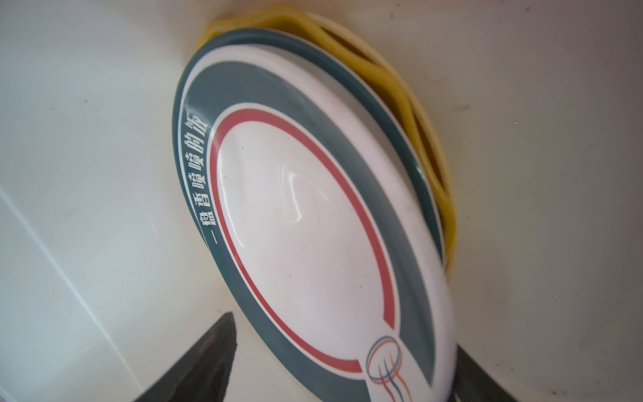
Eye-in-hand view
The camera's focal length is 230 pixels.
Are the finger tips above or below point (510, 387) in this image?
above

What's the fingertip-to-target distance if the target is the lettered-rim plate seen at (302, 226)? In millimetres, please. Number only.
46

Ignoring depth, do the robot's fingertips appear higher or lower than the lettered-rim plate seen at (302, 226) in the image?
lower

